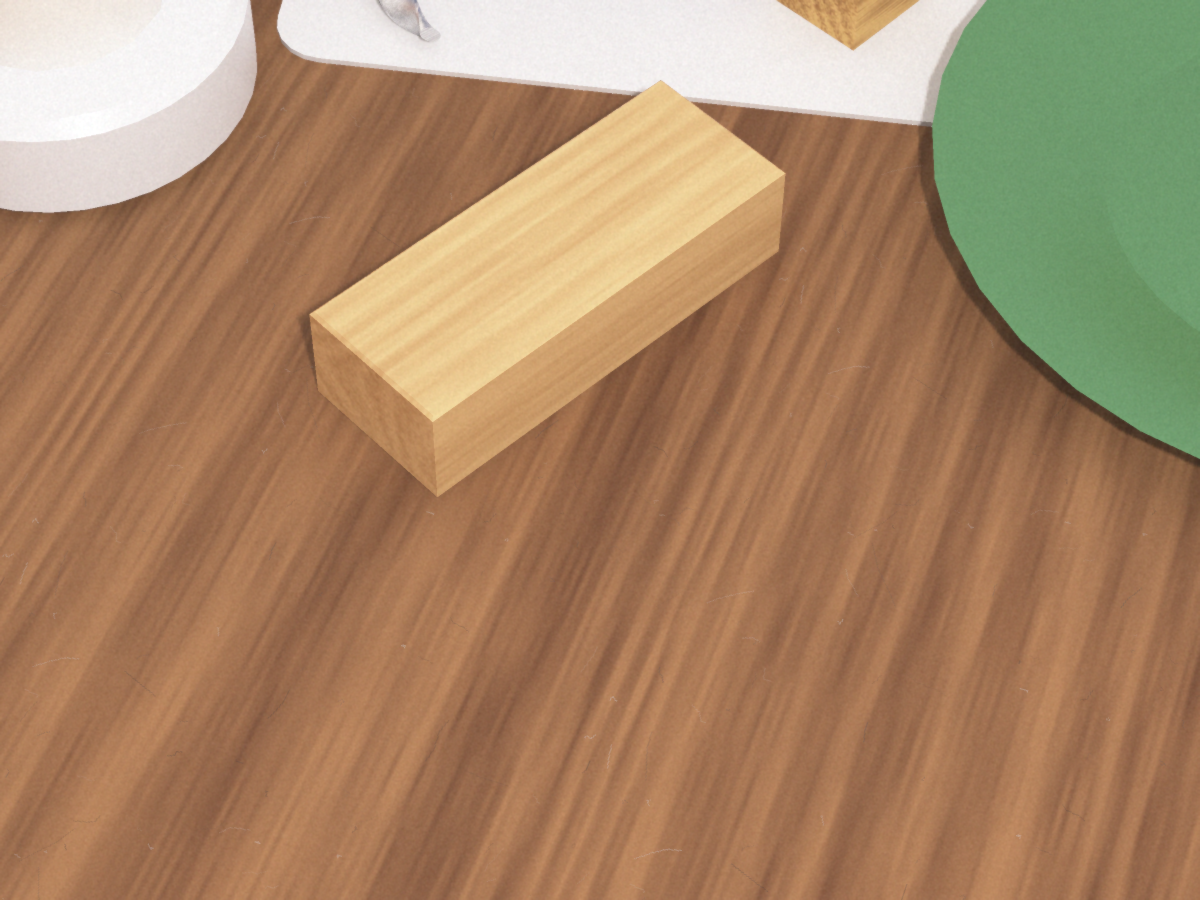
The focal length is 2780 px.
1. More than 400 mm between the camera and the block at pixel (x=546, y=285)? True or false?
True.
2. the depth at point (x=867, y=193)?
Roughly 757 mm.
3. is point (x=632, y=37) behind point (x=342, y=646) depth-wise
True or false?
True.
4. distance camera point (x=594, y=240)
Roughly 703 mm.
5. What is the distance between the camera and point (x=734, y=260)?
Roughly 728 mm.
6. How far is point (x=227, y=534) from me, looking through this camera?
Roughly 685 mm.
